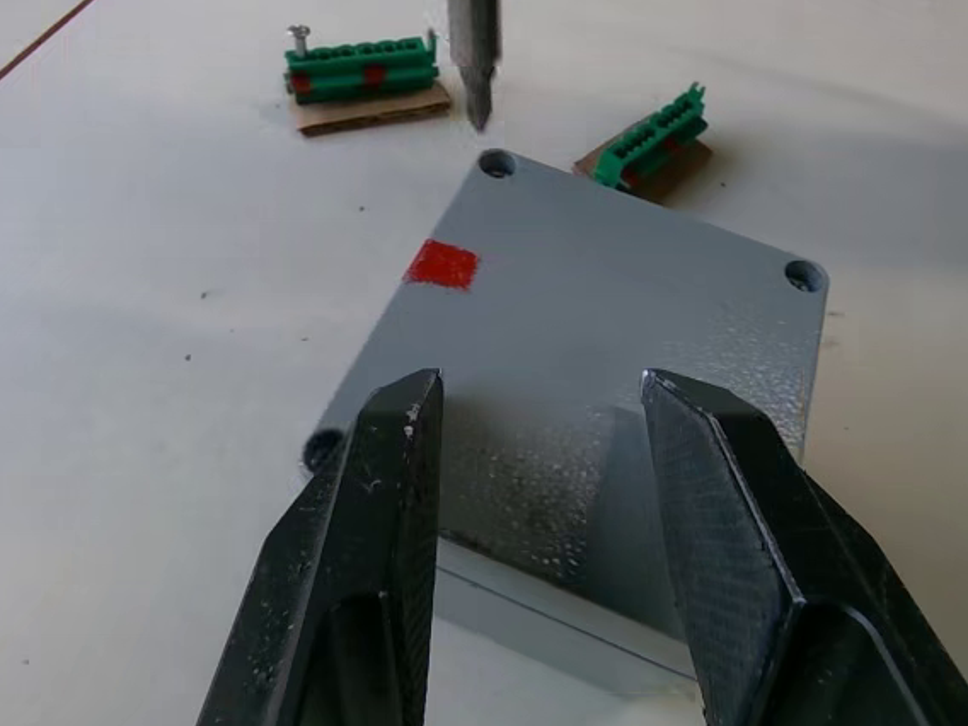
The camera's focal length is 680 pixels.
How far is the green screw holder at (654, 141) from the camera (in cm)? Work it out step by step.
True size ~ 1.5 cm
Edge pixels: (641, 123), (669, 161)
Size in the image = sqrt((669 - 641)**2 + (161 - 123)**2) = 47 px
Distance from the camera = focal length * true size / size in the image = 680 * 1.5 / 47 = 21.7 cm
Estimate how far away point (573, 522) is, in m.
0.096
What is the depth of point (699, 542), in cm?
7.7
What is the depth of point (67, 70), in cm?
22.0
